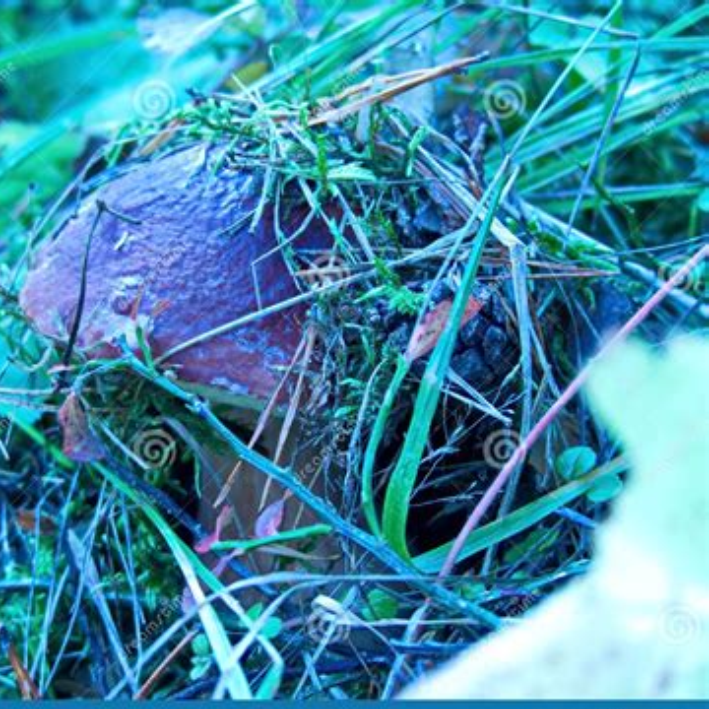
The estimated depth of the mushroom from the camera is 0.32 m.
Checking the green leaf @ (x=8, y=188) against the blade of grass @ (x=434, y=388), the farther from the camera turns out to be the green leaf.
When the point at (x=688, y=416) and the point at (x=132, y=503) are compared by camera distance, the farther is the point at (x=132, y=503).
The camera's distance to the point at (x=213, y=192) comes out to 0.33 m.
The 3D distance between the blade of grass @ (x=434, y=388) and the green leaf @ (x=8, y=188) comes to 0.23 m.
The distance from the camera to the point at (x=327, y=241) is 0.33 m.
